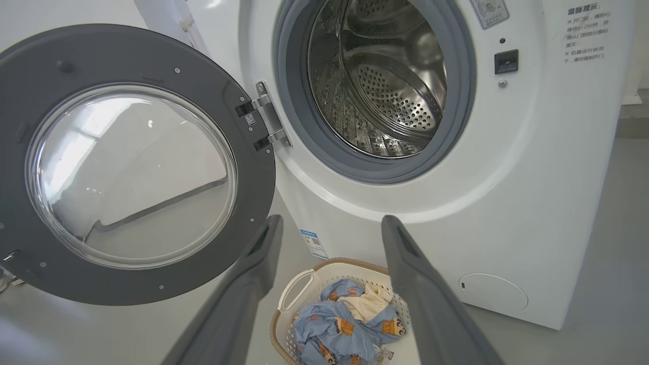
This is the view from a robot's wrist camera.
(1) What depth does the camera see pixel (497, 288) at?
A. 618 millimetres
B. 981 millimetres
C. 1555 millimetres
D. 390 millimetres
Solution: D. 390 millimetres
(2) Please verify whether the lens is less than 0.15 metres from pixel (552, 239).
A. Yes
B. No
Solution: B. No
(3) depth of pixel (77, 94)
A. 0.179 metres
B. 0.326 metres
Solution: B. 0.326 metres
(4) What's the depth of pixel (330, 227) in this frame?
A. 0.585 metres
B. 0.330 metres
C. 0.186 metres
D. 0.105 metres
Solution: A. 0.585 metres
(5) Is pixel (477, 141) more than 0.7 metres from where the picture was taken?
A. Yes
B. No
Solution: B. No
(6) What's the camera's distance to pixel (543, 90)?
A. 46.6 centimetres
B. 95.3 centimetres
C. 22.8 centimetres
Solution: C. 22.8 centimetres
